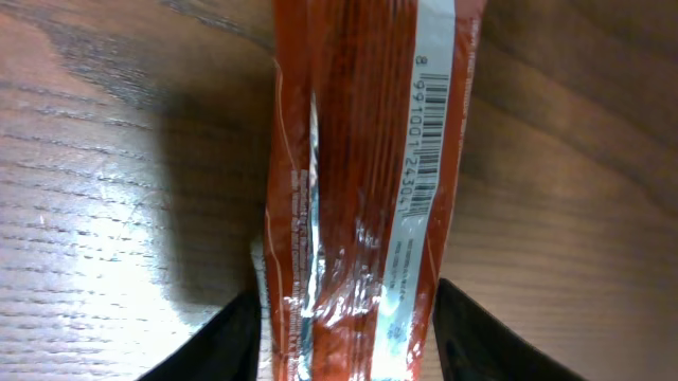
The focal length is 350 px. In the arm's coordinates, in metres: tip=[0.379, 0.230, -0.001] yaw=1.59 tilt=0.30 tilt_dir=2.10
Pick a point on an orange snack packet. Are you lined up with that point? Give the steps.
Orange snack packet: pixel (375, 56)
Going straight down, the gripper lands at: (335, 315)
Offset right in the picture ≈ 0.006 m
Offset up in the picture ≈ 0.066 m
Picture right, in the arm's axes = (cos(yaw), sin(yaw)) = (cos(1.59), sin(1.59)) = (-0.019, 1.000)
Picture up, in the arm's axes = (-sin(yaw), cos(yaw)) = (-1.000, -0.019)
Move = offset right × picture right + offset up × picture up = 0.006 × (-0.019, 1.000) + 0.066 × (-1.000, -0.019) = (-0.066, 0.005) m
New position = tip + move = (0.379, 0.230) + (-0.066, 0.005) = (0.313, 0.235) m
Length of the move = √((-0.066)² + 0.005²) = 0.066 m
Lined up (within 0.02 m)? 0.066 ≥ 0.02, so no
